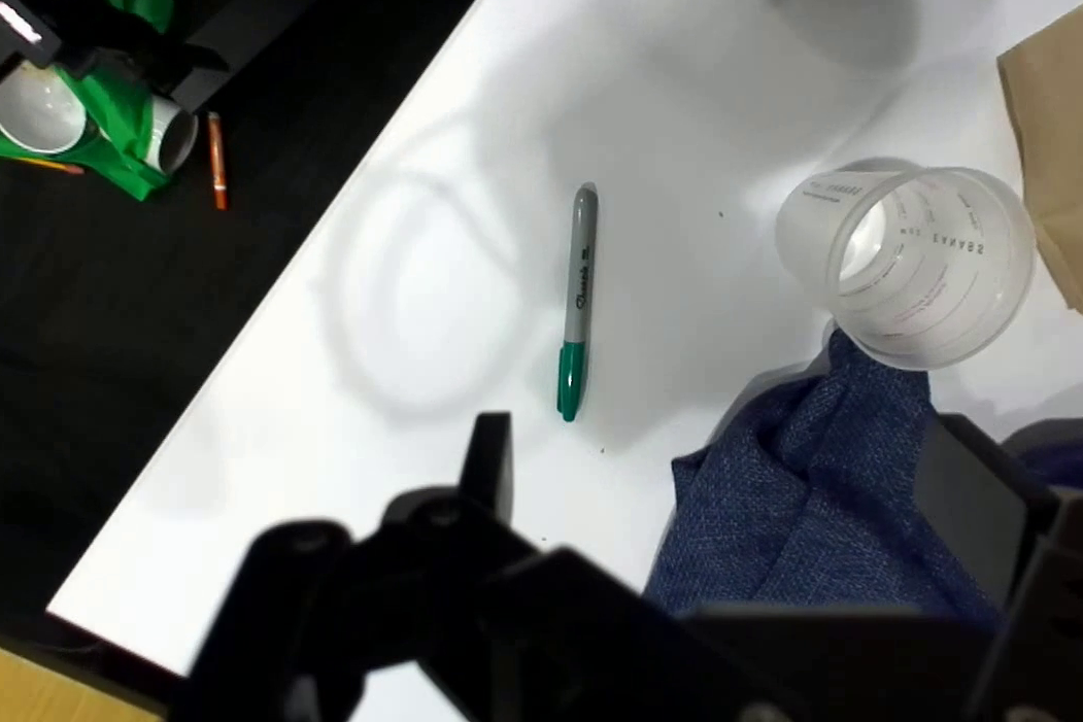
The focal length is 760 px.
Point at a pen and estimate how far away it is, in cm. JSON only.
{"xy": [571, 375], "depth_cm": 43.7}
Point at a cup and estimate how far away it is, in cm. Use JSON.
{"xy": [906, 244], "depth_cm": 42.2}
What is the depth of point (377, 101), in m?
1.074
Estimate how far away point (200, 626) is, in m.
0.481
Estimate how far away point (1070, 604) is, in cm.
8.8
